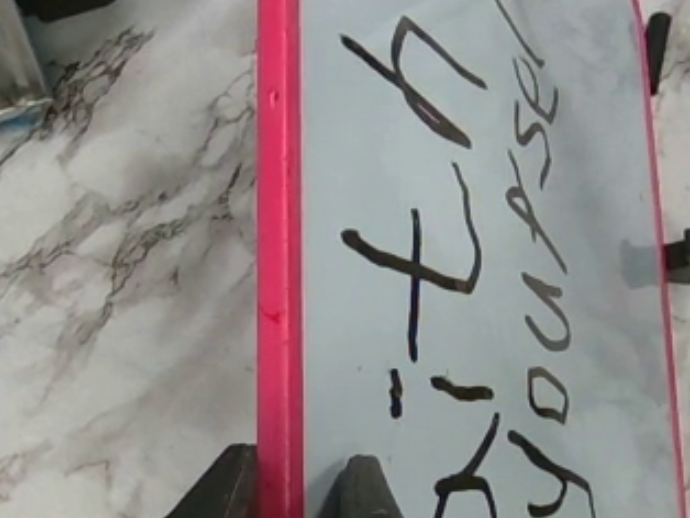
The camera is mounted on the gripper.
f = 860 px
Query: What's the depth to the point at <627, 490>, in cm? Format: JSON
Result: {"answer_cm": 29}
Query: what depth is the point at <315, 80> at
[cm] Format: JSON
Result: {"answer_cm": 16}
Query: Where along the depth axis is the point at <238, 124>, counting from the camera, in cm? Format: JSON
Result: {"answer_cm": 39}
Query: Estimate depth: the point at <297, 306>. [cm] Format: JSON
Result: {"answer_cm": 14}
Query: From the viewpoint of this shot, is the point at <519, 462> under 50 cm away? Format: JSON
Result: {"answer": true}
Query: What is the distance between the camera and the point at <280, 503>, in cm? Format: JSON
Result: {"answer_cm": 12}
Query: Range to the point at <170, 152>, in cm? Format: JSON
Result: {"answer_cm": 38}
